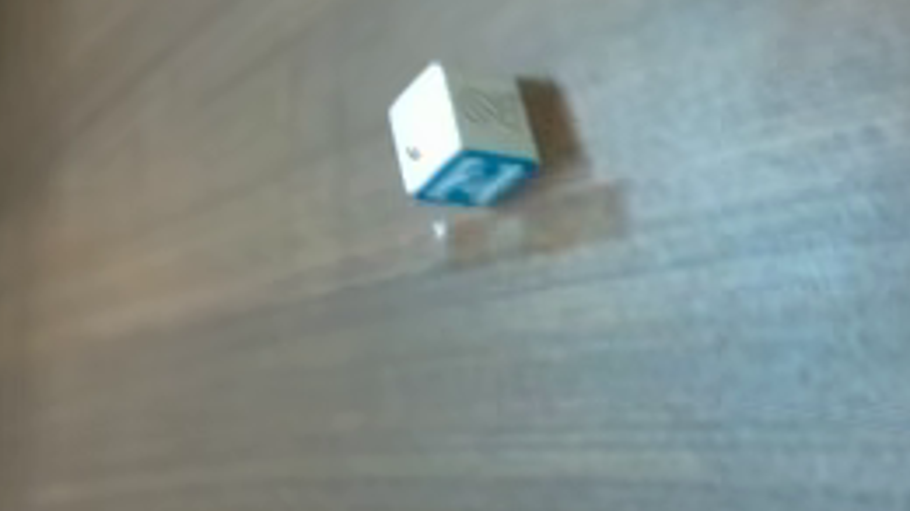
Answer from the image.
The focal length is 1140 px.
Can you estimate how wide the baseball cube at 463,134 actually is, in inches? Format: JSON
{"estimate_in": 1.6}

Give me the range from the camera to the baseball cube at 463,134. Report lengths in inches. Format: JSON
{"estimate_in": 12.6}

